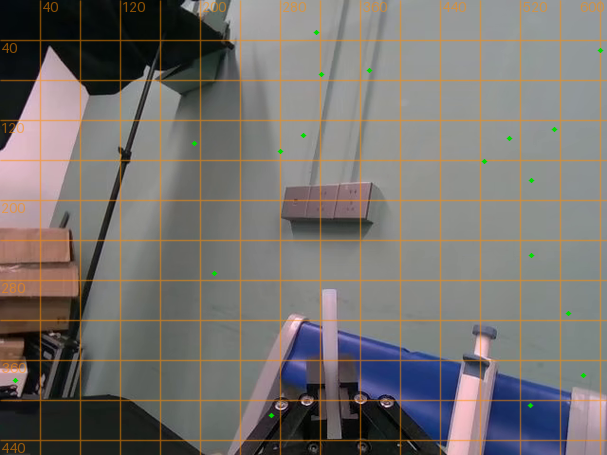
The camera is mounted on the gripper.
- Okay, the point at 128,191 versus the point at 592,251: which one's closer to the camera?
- The point at 592,251.
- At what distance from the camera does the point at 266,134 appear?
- Around 1.20 metres.
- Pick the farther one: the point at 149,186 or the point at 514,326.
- The point at 149,186.
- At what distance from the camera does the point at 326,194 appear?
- Around 0.93 metres.
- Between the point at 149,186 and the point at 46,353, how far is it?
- Around 0.80 metres.
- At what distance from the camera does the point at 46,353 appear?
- Around 1.50 metres.
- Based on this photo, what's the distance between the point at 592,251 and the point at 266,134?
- Around 0.91 metres.
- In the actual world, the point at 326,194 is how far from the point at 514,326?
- Around 0.50 metres.
